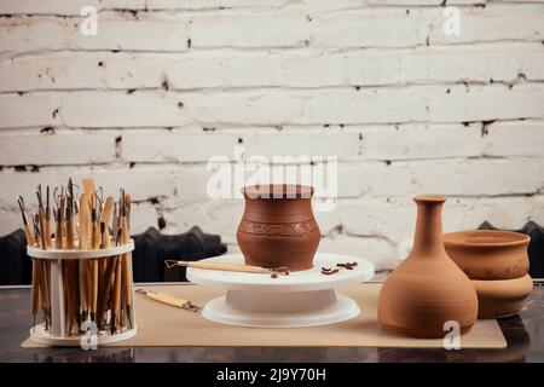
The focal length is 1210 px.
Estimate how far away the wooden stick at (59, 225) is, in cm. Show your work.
Edges: (60, 195), (58, 248)
Physical size across the line of sight ~ 7.1 cm
Apparent size = sqrt((60 - 58)**2 + (248 - 195)**2) = 53 px
Depth = focal length * physical size / apparent size = 1210 * 7.1 / 53 = 162.1 cm
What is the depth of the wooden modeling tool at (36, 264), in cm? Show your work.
Edges: (19, 196), (35, 323)
Physical size across the line of sight ~ 17.4 cm
Apparent size = sqrt((35 - 19)**2 + (323 - 196)**2) = 128 px
Depth = focal length * physical size / apparent size = 1210 * 17.4 / 128 = 164.5 cm
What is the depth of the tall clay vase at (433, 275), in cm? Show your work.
Edges: (429, 194), (429, 338)
Physical size across the line of sight ~ 19.4 cm
Apparent size = 338 - 194 = 144 px
Depth = focal length * physical size / apparent size = 1210 * 19.4 / 144 = 163.0 cm
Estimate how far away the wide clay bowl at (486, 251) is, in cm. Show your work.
Edges: (443, 241), (530, 241)
Physical size across the line of sight ~ 12.6 cm
Apparent size = 530 - 443 = 87 px
Depth = focal length * physical size / apparent size = 1210 * 12.6 / 87 = 175.2 cm
